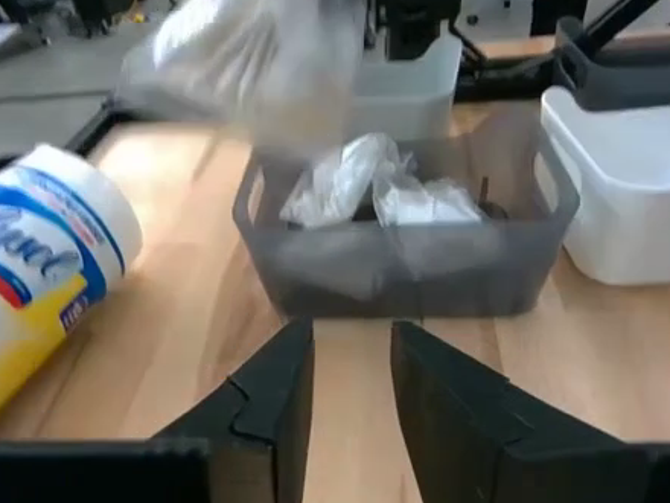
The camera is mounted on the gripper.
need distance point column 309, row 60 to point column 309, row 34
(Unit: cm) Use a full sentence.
The 3D distance between point column 309, row 60 and point column 309, row 34 comes to 1.0 cm.

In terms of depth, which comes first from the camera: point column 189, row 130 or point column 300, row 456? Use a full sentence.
When point column 189, row 130 and point column 300, row 456 are compared by distance to the camera, the closer is point column 300, row 456.

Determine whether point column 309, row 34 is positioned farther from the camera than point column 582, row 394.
no

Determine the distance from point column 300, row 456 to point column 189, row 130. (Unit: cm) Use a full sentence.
The distance of point column 300, row 456 from point column 189, row 130 is about 57.5 cm.

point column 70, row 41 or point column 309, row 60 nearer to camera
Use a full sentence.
Measured from the camera, the closer of point column 70, row 41 and point column 309, row 60 is point column 309, row 60.

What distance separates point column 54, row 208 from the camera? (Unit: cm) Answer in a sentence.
The distance between the camera and point column 54, row 208 comes out to 30.5 cm.

